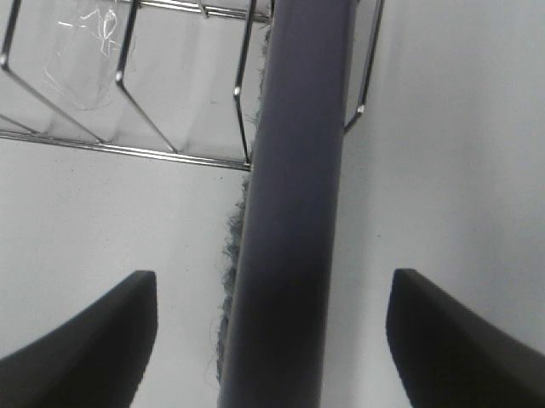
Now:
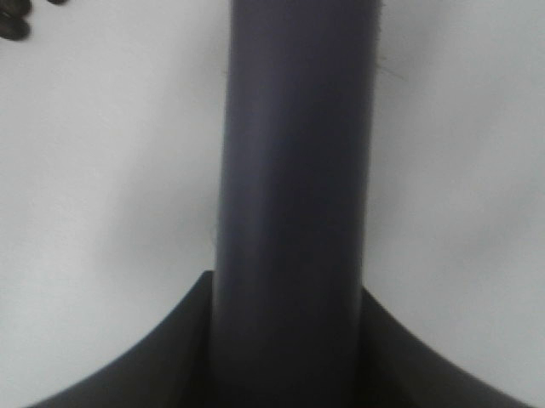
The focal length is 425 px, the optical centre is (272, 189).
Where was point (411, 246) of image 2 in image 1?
out of view
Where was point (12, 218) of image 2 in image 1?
out of view
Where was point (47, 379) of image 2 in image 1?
out of view
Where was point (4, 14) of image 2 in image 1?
out of view
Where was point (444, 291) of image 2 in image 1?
out of view
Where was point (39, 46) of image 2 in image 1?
out of view
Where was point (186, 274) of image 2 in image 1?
out of view
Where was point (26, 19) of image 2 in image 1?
out of view
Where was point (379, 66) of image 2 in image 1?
out of view
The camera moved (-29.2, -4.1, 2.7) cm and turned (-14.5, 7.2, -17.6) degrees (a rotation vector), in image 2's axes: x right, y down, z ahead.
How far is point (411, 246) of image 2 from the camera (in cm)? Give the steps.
In image 1: out of view, so can't triangulate
Estimated depth ≈ 18.1 cm
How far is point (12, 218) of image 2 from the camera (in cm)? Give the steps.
In image 1: out of view, so can't triangulate
Estimated depth ≈ 15.7 cm
